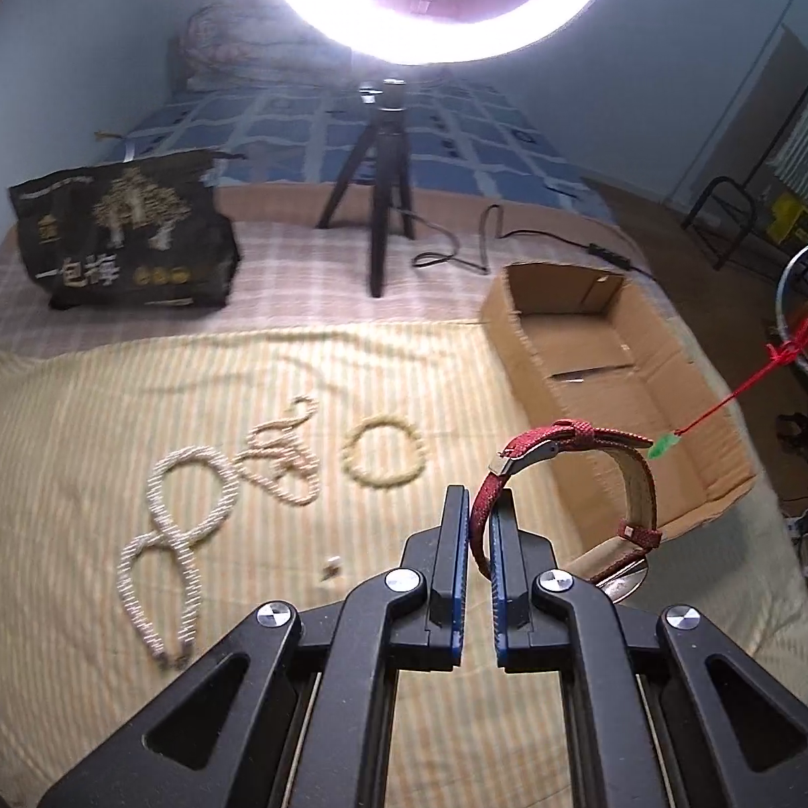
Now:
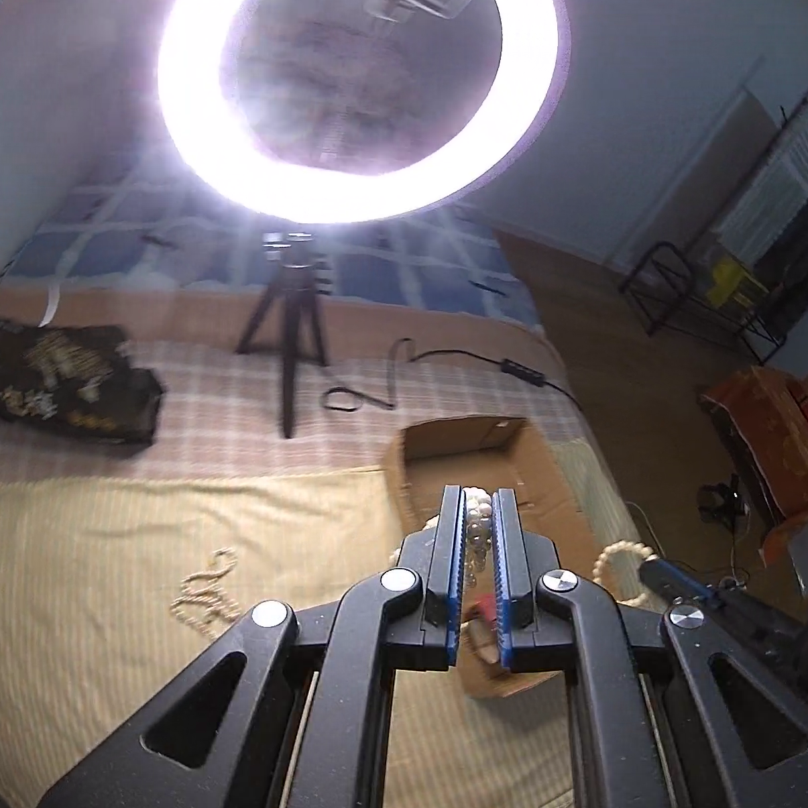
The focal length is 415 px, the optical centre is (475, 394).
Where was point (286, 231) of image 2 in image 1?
[379, 77]
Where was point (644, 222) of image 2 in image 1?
[700, 160]
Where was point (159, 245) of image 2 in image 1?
[230, 157]
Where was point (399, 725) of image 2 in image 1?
hidden
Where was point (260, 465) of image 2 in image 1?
[347, 316]
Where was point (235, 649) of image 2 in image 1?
on the gripper
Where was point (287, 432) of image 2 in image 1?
[376, 292]
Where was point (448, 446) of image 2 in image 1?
[549, 302]
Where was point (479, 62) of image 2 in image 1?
out of view
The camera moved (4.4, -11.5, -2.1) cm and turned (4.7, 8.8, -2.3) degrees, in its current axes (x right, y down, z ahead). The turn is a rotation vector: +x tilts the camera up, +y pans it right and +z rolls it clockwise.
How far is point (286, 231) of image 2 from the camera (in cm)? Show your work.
Match in image 1: (379, 77)
Lens distortion: too large to triangulate
Estimated depth ≈ 29.6 cm
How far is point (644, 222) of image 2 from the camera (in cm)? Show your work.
Match in image 1: (700, 160)
Lens distortion: too large to triangulate
Estimated depth ≈ 196.5 cm
